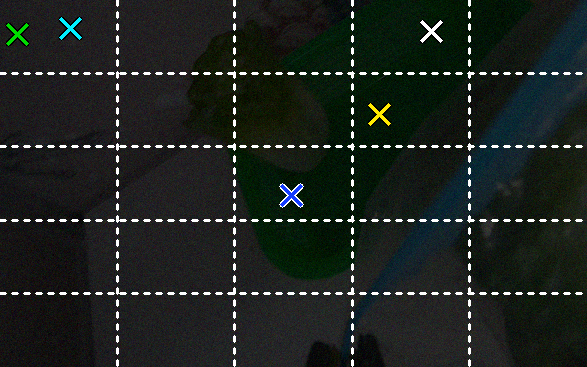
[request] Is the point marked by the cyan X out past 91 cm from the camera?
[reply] no
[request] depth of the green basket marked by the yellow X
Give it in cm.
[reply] 46.4 cm
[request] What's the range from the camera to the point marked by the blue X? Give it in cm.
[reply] 45.2 cm
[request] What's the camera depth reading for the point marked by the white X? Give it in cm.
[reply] 45.9 cm
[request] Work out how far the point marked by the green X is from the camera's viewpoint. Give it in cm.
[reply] 44.6 cm
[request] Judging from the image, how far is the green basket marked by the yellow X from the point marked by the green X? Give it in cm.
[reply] 45.5 cm
